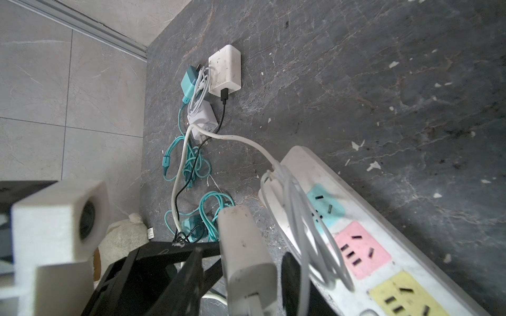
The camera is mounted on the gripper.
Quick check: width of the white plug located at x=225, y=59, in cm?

5.5

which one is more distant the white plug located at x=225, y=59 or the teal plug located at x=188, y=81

teal plug

